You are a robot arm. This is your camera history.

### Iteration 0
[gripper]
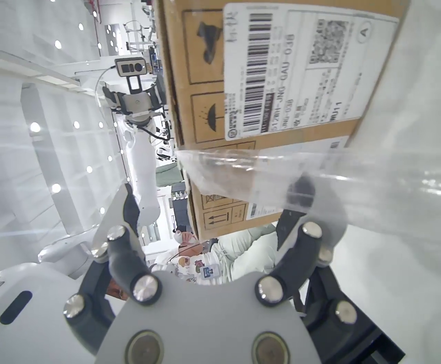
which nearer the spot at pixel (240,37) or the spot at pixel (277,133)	The spot at pixel (240,37)
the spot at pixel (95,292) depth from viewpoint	2.6 in
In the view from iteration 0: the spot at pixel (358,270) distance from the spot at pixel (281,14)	9.5 in

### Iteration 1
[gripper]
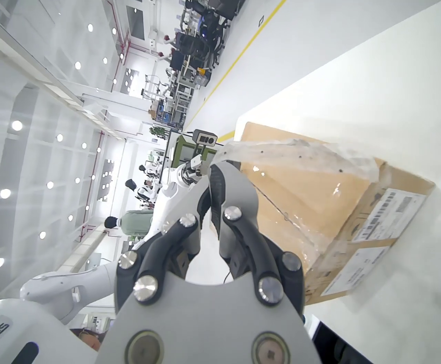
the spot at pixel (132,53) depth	239.8 in

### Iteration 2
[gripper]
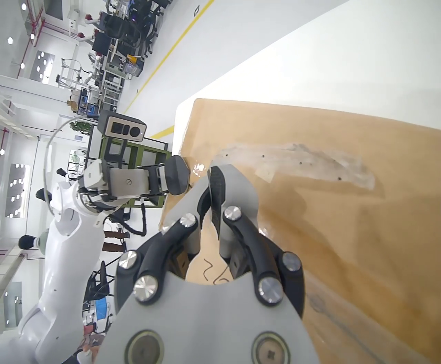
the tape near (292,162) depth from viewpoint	4.8 in
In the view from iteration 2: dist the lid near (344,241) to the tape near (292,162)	2.4 in
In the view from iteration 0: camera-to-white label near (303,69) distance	4.0 in
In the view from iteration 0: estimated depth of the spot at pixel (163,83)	13.0 in
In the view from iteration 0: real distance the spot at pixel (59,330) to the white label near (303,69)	20.1 in
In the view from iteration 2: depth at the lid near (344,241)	3.7 in
